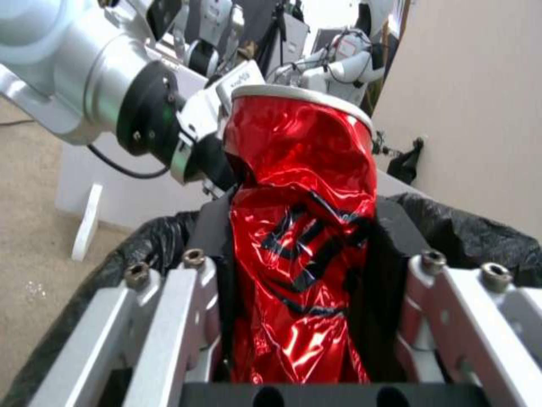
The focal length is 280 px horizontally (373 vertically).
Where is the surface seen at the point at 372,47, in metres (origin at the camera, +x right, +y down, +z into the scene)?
(0.502, -0.578, 1.362)

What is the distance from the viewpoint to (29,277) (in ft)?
1.96

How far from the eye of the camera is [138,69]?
0.754 ft

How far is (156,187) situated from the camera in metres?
0.82

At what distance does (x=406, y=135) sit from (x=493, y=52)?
1.981 feet

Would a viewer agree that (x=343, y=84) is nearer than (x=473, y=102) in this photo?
Yes

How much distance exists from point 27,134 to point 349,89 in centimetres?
134.4

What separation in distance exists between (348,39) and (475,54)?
33.16 inches

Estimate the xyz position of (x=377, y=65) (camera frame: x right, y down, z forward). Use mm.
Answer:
(522, -507, 1350)

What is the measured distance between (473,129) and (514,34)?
1.309ft

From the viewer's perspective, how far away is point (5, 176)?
2.580 ft

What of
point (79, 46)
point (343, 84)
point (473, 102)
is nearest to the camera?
point (79, 46)

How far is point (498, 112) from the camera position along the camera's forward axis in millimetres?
1499

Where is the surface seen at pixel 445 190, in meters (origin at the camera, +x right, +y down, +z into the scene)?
(1.075, -0.061, 1.693)

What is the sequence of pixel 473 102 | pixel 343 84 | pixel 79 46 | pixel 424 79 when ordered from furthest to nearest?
pixel 424 79
pixel 473 102
pixel 343 84
pixel 79 46

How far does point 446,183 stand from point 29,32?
194.6 centimetres

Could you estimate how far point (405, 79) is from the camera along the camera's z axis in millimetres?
2120

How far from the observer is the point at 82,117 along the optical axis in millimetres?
232

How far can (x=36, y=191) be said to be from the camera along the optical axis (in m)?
0.80

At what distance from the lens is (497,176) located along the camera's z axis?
145.1cm

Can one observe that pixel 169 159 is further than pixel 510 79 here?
No

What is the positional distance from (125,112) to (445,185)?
1895 mm

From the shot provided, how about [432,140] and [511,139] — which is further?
[432,140]
